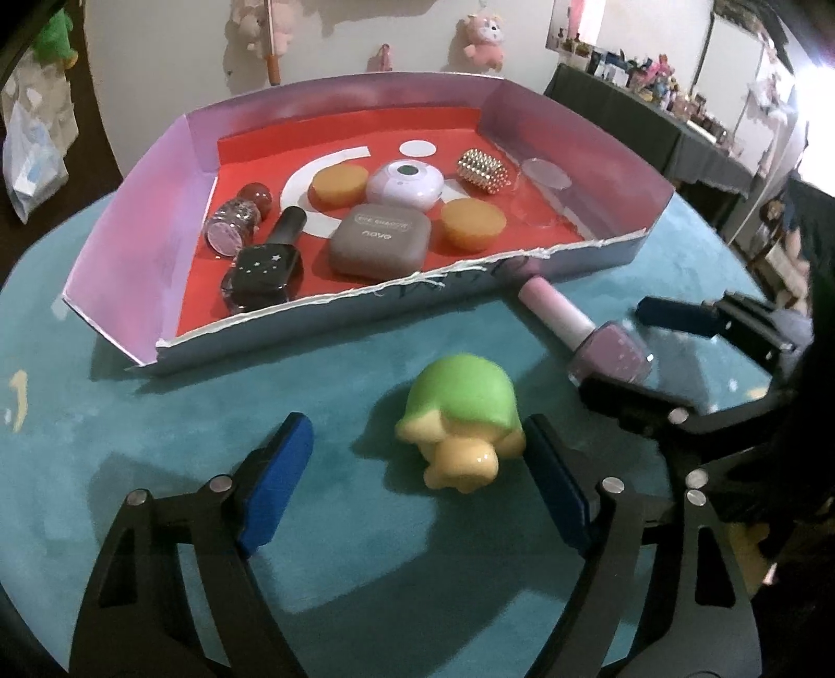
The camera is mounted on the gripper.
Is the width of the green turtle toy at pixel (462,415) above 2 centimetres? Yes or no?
Yes
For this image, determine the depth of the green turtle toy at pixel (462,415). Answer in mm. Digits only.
96
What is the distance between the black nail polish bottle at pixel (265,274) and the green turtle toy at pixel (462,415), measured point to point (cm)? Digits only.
10.1
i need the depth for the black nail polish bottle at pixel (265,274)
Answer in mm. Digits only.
130
